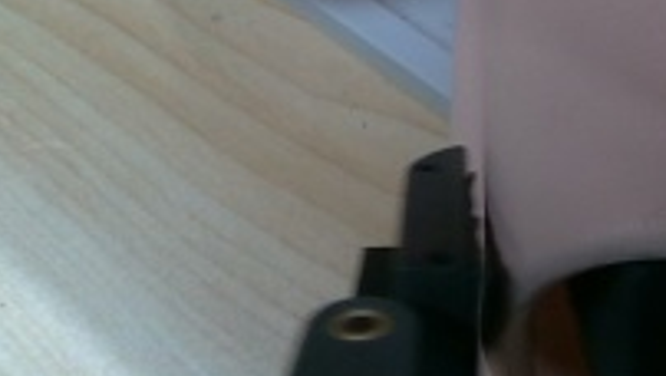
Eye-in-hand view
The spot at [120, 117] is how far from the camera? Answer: 17.6 centimeters.
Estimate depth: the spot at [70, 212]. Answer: 17.3 centimeters.
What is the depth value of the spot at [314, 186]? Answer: 16.5 centimeters.
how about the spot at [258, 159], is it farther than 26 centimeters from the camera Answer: No.
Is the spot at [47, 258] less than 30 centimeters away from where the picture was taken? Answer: Yes.
